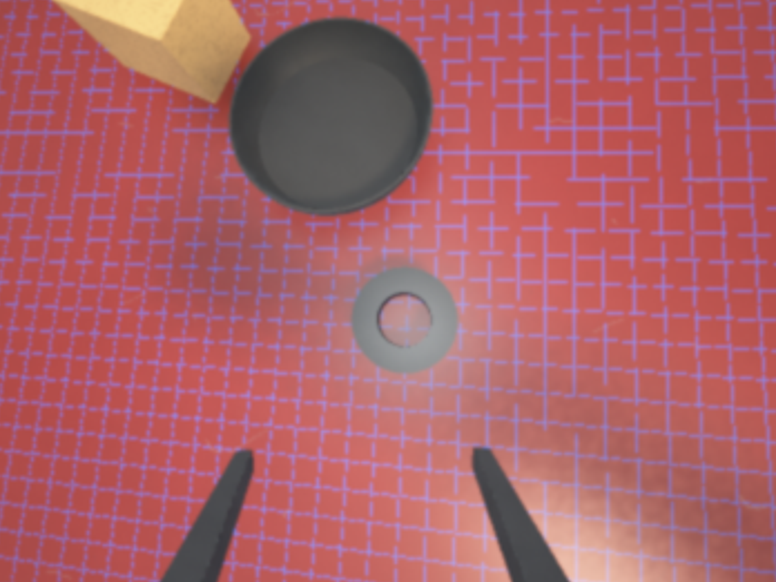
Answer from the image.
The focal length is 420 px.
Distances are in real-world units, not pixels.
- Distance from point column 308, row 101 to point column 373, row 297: 147mm
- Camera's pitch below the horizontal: 82 degrees
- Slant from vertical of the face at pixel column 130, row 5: 90 degrees
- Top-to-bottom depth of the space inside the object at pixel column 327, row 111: 25mm
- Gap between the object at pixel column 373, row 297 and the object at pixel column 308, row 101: 40mm
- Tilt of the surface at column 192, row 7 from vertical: 1 degree
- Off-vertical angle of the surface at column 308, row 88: 90 degrees
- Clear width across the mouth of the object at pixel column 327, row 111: 126mm
